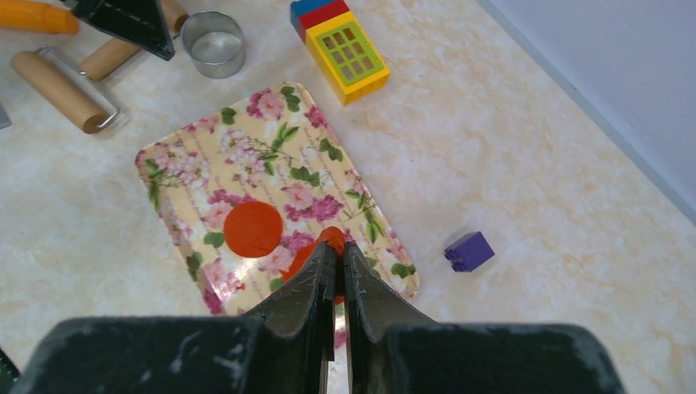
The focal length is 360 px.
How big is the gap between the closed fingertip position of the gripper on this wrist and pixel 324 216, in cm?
26.6

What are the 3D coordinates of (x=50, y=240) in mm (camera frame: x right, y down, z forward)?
(-317, 43, 373)

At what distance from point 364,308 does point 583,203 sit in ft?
1.64

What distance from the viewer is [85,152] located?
394 mm

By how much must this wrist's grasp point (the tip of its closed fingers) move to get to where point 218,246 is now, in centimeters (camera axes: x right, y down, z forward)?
(-13.9, 3.2, 24.2)

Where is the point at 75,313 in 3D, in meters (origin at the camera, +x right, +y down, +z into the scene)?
(-0.282, 0.118, 0.363)

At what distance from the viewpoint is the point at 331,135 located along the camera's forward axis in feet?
1.40

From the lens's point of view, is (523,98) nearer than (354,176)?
No

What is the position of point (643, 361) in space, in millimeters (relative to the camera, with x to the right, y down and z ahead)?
(369, 203, 439)

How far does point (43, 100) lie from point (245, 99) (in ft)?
0.74

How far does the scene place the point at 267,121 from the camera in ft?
1.40

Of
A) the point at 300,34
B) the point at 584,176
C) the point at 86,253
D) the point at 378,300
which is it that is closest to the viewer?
the point at 378,300

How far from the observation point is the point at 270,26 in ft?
1.49

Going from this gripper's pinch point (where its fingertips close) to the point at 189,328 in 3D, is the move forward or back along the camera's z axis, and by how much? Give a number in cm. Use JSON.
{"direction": "back", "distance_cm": 11.5}

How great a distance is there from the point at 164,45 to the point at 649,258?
2.076ft

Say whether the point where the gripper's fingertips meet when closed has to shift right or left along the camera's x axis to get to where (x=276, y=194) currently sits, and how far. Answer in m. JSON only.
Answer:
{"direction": "left", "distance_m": 0.079}

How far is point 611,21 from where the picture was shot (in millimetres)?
416

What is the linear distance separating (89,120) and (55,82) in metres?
0.06

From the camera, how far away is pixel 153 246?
0.39 meters

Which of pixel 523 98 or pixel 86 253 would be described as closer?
pixel 86 253

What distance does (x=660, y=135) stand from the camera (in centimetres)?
46.4

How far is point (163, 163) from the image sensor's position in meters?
0.40

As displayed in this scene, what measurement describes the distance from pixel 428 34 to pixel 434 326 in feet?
1.70

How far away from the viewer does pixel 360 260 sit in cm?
11.9

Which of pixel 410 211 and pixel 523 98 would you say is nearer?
pixel 410 211

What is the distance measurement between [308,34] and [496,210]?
319mm

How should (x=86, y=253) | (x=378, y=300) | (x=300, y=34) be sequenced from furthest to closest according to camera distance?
(x=300, y=34) → (x=86, y=253) → (x=378, y=300)
